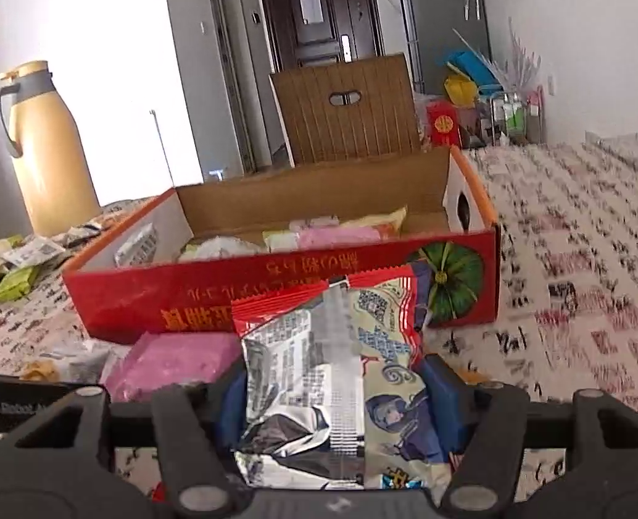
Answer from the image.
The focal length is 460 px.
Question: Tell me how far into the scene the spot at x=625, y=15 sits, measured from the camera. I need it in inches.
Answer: Looks like 35.8 inches.

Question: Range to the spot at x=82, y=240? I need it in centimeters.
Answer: It's 63.8 centimeters away.

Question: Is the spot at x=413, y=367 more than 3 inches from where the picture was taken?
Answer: yes

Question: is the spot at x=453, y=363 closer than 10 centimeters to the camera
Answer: no

